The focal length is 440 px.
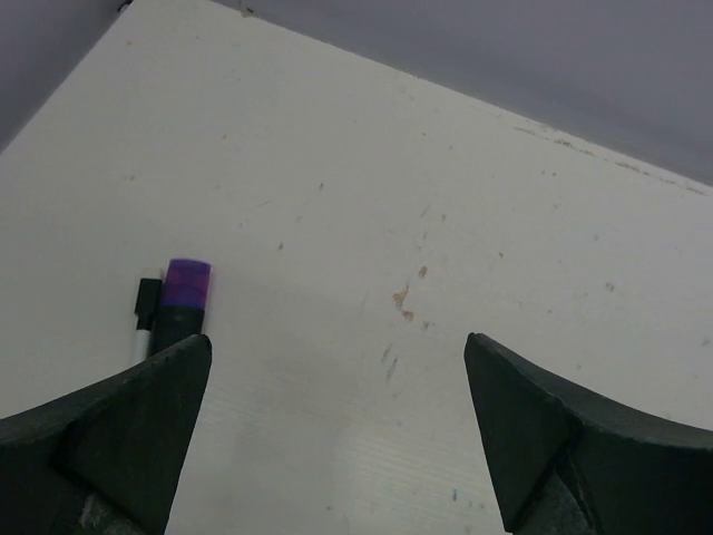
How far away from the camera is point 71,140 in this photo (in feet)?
1.021

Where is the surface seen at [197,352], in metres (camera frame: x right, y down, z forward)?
(-0.053, 0.026, 0.138)

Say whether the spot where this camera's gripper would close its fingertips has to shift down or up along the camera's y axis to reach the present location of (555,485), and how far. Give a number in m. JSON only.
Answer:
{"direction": "down", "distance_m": 0.018}

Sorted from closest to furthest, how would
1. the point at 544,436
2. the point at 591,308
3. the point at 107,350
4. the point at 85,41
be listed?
the point at 544,436
the point at 107,350
the point at 591,308
the point at 85,41

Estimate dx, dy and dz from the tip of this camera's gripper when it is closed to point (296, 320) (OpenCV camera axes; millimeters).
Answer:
(-36, 8, 141)

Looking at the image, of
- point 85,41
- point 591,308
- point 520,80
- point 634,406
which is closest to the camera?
point 634,406

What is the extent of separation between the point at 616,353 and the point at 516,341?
0.084m

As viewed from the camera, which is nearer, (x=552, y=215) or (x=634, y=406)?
(x=634, y=406)

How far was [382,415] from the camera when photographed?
27.5 centimetres

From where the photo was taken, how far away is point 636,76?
402 mm

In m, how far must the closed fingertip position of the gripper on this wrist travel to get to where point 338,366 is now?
0.139

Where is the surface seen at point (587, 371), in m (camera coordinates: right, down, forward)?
(0.165, 0.074, 0.318)

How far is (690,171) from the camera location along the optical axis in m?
0.453

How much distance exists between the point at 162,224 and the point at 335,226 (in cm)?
12.2

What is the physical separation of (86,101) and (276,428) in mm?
283

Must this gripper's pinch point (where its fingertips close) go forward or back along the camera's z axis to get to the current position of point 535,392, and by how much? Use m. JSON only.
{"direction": "back", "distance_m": 0.053}

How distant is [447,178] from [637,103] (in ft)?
0.737

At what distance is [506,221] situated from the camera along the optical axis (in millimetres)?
363

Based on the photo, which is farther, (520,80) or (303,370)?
(520,80)

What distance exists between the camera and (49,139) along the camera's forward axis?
0.308 meters

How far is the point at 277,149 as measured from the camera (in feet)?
1.132

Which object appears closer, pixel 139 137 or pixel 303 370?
pixel 303 370

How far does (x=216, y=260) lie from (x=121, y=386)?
205 mm

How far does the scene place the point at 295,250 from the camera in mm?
311

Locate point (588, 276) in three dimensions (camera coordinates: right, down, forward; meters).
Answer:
(0.186, 0.005, 0.356)

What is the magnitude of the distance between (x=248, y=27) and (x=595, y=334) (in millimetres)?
401

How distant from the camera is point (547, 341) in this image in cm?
32.3
